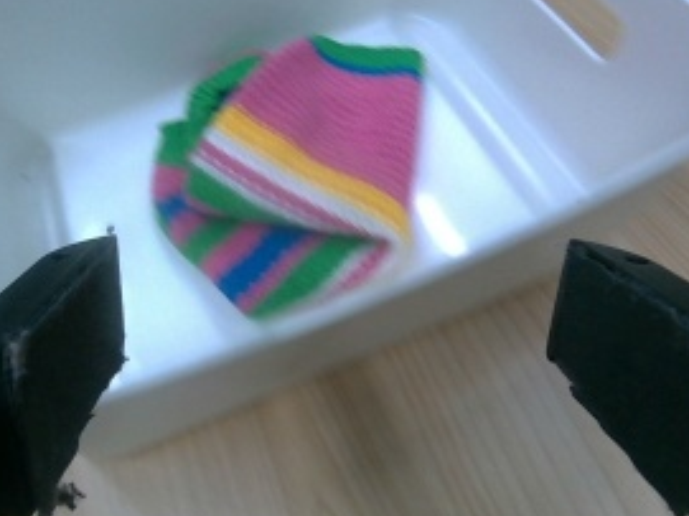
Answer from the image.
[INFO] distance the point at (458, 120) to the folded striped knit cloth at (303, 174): 0.10 meters
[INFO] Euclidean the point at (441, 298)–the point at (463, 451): 0.06 meters
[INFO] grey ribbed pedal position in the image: Not in frame
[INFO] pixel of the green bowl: Green bowl not found
